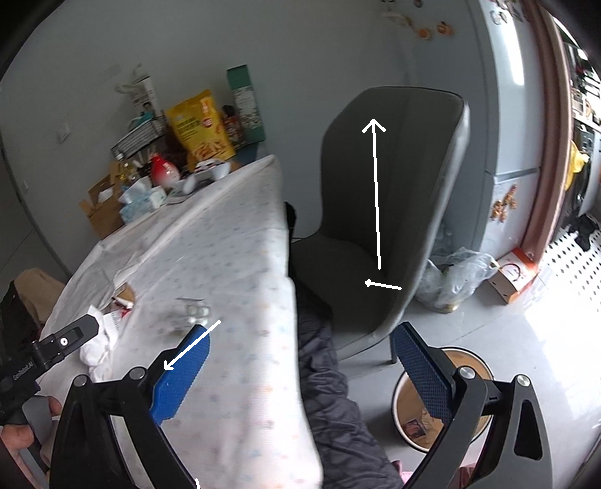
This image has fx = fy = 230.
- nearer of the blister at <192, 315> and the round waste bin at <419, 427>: the blister
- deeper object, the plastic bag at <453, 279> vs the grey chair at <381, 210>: the plastic bag
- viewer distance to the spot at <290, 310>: 0.24m
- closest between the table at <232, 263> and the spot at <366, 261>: the table at <232, 263>
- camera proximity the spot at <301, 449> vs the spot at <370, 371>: the spot at <301, 449>
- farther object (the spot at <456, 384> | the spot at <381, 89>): the spot at <381, 89>
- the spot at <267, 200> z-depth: 0.42m
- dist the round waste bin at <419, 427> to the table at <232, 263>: 0.63m
